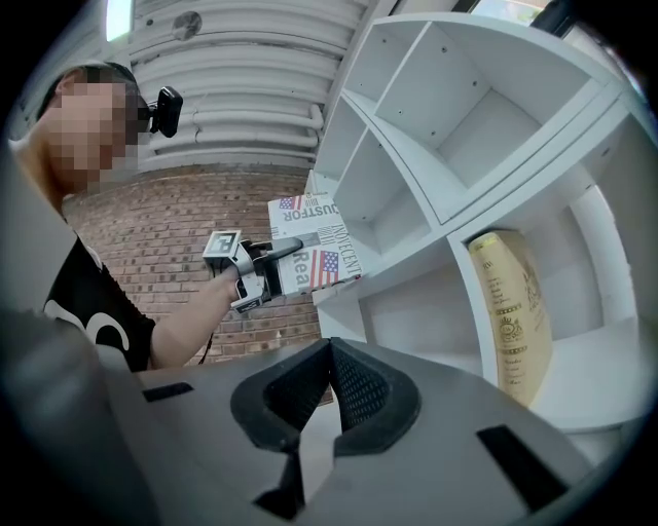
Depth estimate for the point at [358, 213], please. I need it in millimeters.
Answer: 630 millimeters
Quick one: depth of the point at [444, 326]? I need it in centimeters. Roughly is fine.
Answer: 44 centimeters
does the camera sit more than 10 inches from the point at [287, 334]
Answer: Yes
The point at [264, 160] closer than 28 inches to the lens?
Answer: No
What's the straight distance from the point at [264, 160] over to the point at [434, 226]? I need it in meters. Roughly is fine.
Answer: 1.55 meters
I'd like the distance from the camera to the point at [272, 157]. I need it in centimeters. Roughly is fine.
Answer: 126 centimeters
